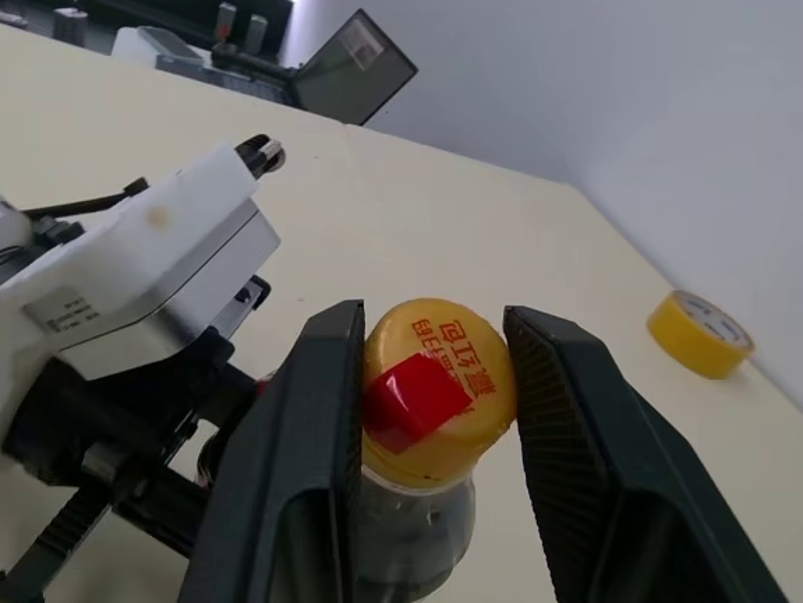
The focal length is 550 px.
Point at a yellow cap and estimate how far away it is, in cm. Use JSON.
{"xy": [428, 330], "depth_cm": 9.1}
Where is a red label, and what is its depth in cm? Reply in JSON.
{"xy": [416, 397], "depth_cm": 8.2}
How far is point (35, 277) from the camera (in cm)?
10.4
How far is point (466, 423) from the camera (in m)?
0.08
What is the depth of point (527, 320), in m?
0.09
